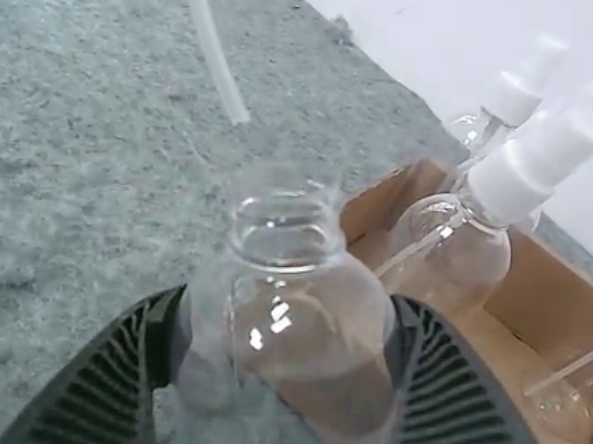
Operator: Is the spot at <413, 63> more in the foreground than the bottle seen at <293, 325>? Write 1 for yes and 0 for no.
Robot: 0
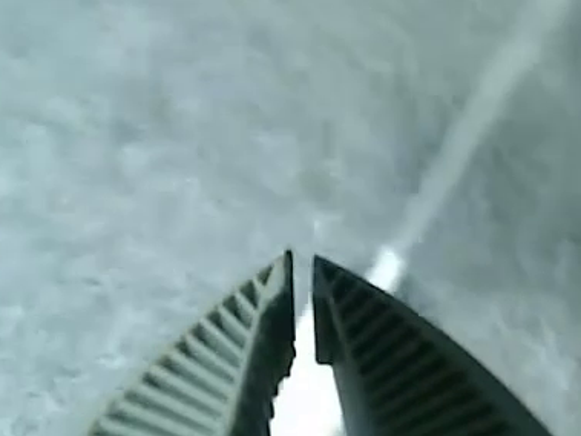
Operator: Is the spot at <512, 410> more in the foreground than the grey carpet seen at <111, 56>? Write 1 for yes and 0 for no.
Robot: 1
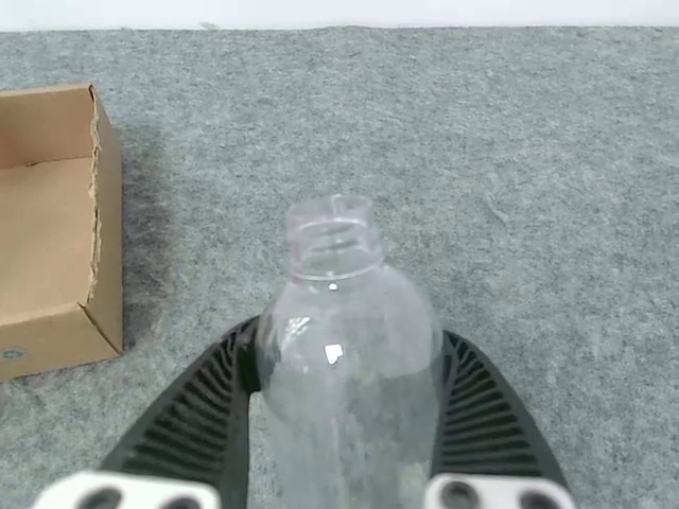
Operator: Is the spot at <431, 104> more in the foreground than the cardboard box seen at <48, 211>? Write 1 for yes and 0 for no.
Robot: 0
